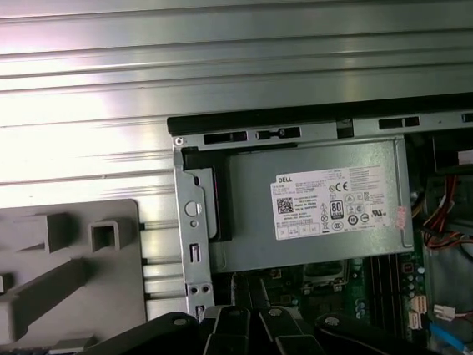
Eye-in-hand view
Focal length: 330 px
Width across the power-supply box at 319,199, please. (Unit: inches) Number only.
3.1
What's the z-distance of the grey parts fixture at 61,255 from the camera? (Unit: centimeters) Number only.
36.1
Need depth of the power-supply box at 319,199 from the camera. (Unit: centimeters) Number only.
21.9
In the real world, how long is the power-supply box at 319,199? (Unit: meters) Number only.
0.123
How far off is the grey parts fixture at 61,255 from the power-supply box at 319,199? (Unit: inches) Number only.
11.5
